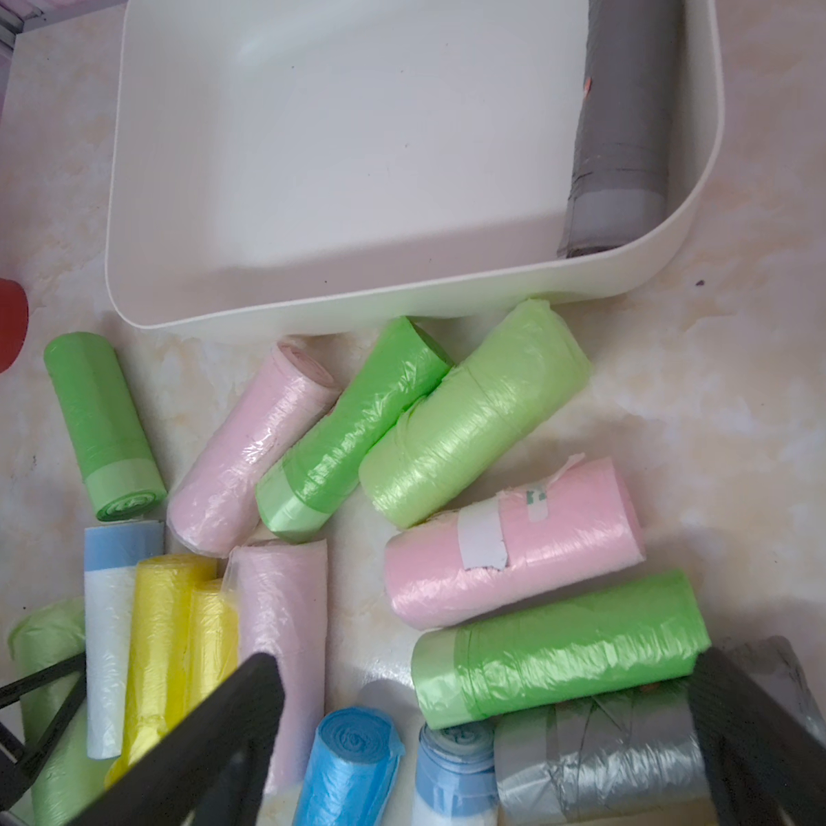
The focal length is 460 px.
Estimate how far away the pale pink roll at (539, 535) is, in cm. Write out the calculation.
Actual size ≈ 13.2 cm
Edges: (386, 587), (632, 505)
Size in the image = √((632 − 386)² + (587 − 505)²) = 259 px
Distance = focal length × actual size ÷ size in the image = 460 × 13.2 ÷ 259 = 23.4 cm
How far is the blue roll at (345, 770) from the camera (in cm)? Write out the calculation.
Actual size ≈ 4.8 cm
Edges: (309, 760), (393, 784)
Size in the image = √((393 − 309)² + (784 − 760)²) = 87 px
Distance = focal length × actual size ÷ size in the image = 460 × 4.8 ÷ 87 = 25.4 cm
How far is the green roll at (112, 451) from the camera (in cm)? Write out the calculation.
Actual size ≈ 14.7 cm
Edges: (70, 333), (135, 516)
Size in the image = √((135 − 70)² + (516 − 333)²) = 194 px
Distance = focal length × actual size ÷ size in the image = 460 × 14.7 ÷ 194 = 34.9 cm
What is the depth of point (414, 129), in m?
0.32
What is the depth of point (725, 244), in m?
0.25
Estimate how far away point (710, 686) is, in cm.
8.7
